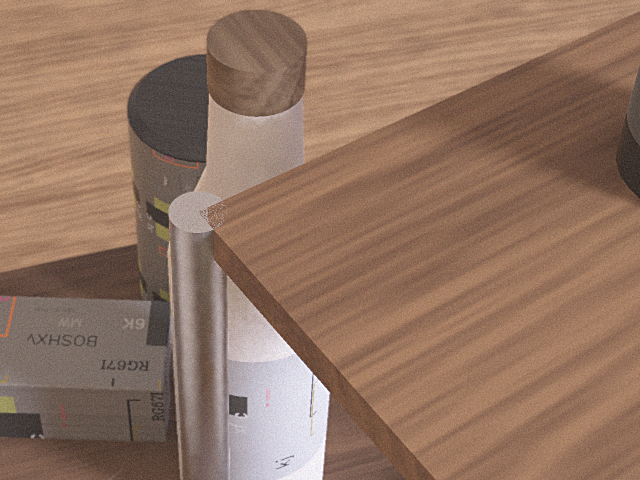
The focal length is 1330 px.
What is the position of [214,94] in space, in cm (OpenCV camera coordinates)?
(-3.2, -4.4, 39.8)

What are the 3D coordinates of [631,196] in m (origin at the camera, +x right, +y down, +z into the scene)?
(0.084, -0.012, 0.357)

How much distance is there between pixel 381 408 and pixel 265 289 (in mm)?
45

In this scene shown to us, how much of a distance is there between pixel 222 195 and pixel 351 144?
71 millimetres

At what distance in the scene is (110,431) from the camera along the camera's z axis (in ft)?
1.853

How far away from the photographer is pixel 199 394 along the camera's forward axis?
0.391 m

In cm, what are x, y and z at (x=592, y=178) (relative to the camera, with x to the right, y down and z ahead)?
(7.4, -1.7, 36.2)

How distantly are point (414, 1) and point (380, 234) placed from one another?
6.437 feet

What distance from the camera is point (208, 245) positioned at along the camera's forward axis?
34.5 cm

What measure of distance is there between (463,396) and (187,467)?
0.141 m

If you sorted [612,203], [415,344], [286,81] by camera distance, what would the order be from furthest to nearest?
[286,81], [612,203], [415,344]

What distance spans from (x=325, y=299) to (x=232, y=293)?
114 mm

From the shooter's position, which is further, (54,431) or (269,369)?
(54,431)

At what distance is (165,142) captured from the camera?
1.718 feet

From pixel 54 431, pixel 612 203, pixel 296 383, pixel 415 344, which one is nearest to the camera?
pixel 415 344

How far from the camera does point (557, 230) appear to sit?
34.7cm

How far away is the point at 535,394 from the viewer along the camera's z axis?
0.310 meters

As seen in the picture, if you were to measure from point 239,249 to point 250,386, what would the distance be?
0.139 metres

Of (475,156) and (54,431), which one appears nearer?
(475,156)

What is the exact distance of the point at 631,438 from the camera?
303mm

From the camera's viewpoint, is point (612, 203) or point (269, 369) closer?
point (612, 203)

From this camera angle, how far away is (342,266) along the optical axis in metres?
0.335

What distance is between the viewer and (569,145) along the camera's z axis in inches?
14.59
